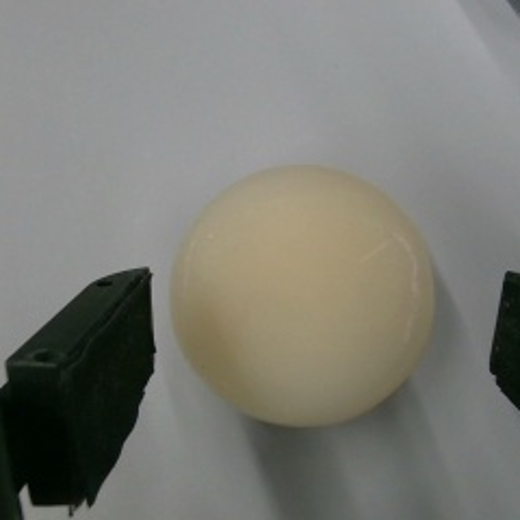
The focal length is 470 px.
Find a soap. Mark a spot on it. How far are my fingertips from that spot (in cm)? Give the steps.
Where the fingertips would meet: at (313, 287), depth ≈ 11.2 cm
Soap: at (302, 293), depth ≈ 11.1 cm
Forward = object depth - fingertip depth = 11.1 - 11.2 = -0.1 cm
Right of the fingertips ≈ -0.3 cm
Down from the fingertips ≈ 0.1 cm
Total distance = √(forward² + right² + down²) = √((-0.1)² + (-0.3)² + 0.1²) = 0.3 cm
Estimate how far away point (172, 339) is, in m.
0.14
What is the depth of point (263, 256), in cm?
11.5
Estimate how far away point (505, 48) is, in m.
0.17
